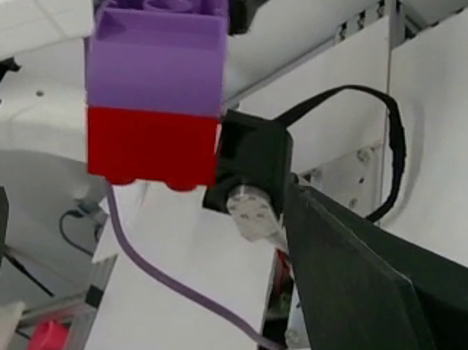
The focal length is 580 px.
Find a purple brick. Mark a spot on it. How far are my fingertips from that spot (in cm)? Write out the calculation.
Where the fingertips would meet: at (145, 199), depth ≈ 14.9 cm
Purple brick: at (156, 56), depth ≈ 13.2 cm
Ahead = object depth - fingertip depth = 13.2 - 14.9 = -1.7 cm
Right of the fingertips ≈ 0.3 cm
Down from the fingertips ≈ -3.5 cm
Distance = sqrt(ahead^2 + right^2 + down^2) = sqrt((-1.7)^2 + 0.3^2 + (-3.5)^2) = 3.9 cm
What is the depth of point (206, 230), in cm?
76.6
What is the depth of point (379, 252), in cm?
9.8
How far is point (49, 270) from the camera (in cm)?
191.3
